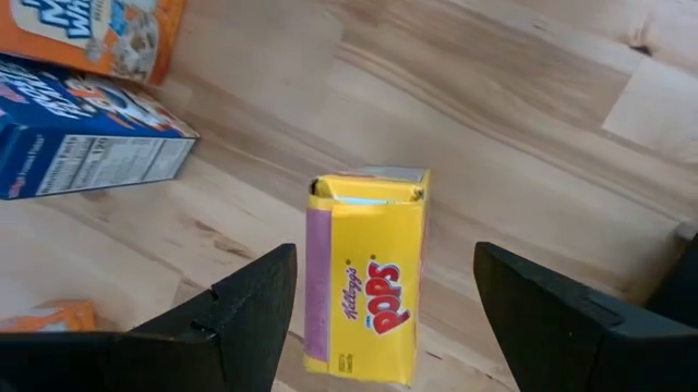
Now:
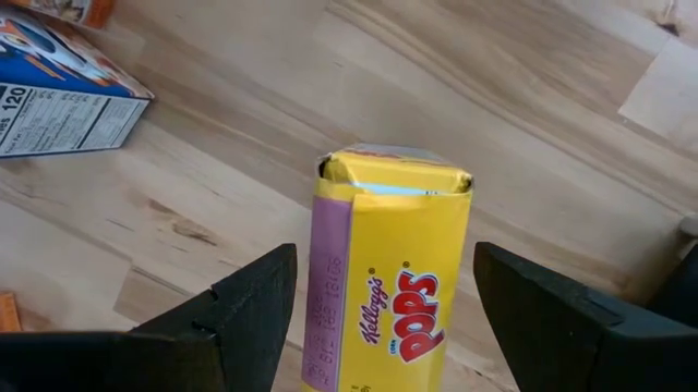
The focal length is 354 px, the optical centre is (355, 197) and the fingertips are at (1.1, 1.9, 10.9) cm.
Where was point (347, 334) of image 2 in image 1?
[333, 312]
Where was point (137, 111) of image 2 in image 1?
[186, 148]
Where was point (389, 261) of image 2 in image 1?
[360, 254]
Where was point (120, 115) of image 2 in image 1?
[173, 152]
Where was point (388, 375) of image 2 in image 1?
[366, 345]
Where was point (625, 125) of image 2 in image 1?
[610, 139]
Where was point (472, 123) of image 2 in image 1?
[468, 144]
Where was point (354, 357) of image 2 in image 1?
[340, 331]
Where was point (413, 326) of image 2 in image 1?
[382, 305]
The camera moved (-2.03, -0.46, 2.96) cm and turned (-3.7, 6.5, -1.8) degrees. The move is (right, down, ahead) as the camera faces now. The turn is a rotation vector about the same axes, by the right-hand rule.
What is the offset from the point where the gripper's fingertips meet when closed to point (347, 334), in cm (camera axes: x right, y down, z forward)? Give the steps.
Same point in image 1: (333, 312)
Lens distortion: small
With the camera's turn undone = (333, 312) rotated by (3.7, -6.5, 1.8) degrees = (290, 287)
Disparity in x = 290 − 347 = -57 px
Pixels from centre = 290 − 355 = -65 px
Depth = (focal length × move right − pixels from centre × move ahead) / disparity = (354 × (-2.03) − (-65) × 2.96) / (-57) = (-718.62 − (-192.4)) / (-57) = -526.22 / (-57) = 9.2 cm
Right of the camera = (x − centre x) × depth / focal length = (347 − 355) × 9.2 / 354 = -0.2 cm
Down from the camera = (y − centre y) × depth / focal length = (334 − 197) × 9.2 / 354 = 3.6 cm
Offset = (right, down, depth) − fingertips = (-0.2, 3.6, 9.2) − (1.1, 1.9, 10.9) = (-1.3, 1.7, -1.7) cm
Between the fingers? maybe
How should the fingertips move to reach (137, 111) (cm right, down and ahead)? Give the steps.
Same point in image 1: (186, 148)
Lens distortion: small
With the camera's turn undone = (186, 148) rotated by (3.7, -6.5, 1.8) degrees = (133, 114)
Disparity in x = 133 − 137 = -4 px, too small to triangulate
Estimated depth ≈ 20.6 cm
Right of the camera = (x − centre x) × depth / focal length = (137 − 355) × 20.6 / 354 = -12.7 cm
Down from the camera = (y − centre y) × depth / focal length = (111 − 197) × 20.6 / 354 = -5.0 cm
Offset = (right, down, depth) − fingertips = (-12.7, -5.0, 20.6) − (1.1, 1.9, 10.9) = (-13.8, -6.9, 9.7) cm
Between the fingers? no
